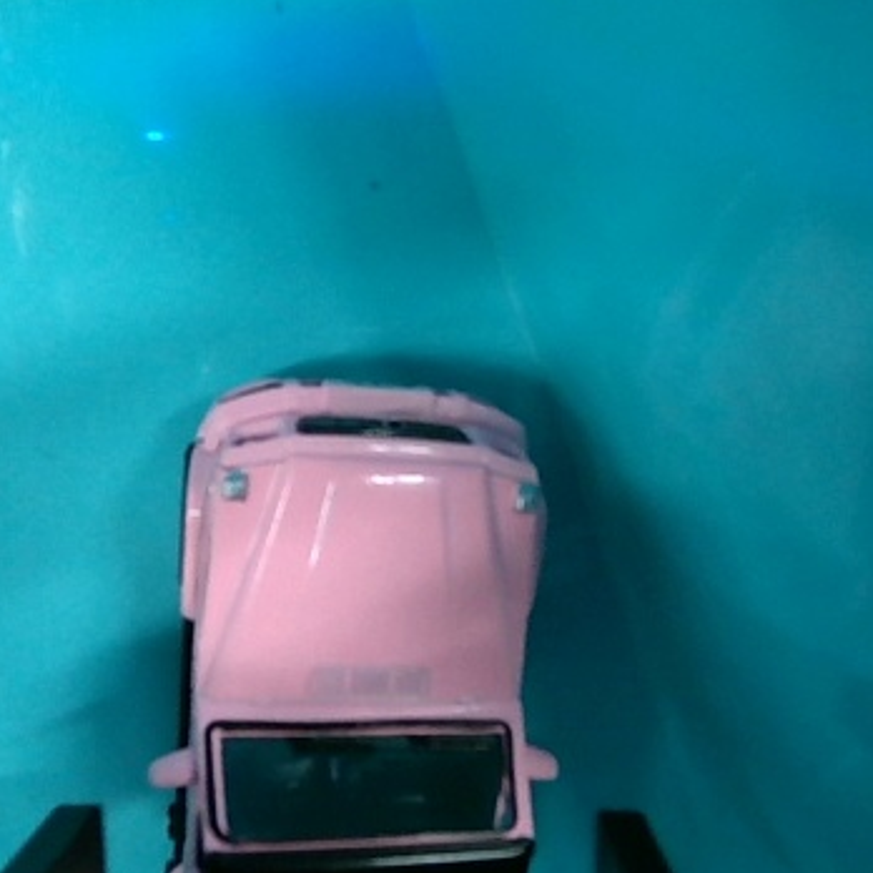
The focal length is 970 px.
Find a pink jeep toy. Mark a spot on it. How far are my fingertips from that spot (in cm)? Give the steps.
Where the fingertips would meet: at (358, 844), depth ~ 16.4 cm
Pink jeep toy: at (352, 768), depth ~ 13.2 cm
Ahead = object depth - fingertip depth = 13.2 - 16.4 = -3.2 cm
Right of the fingertips ~ 0.1 cm
Down from the fingertips ~ -2.2 cm
Distance = sqrt(ahead**2 + right**2 + down**2) = sqrt((-3.2)**2 + 0.1**2 + (-2.2)**2) = 3.9 cm
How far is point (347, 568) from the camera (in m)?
0.132
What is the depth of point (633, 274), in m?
0.125
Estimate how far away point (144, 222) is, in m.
0.142
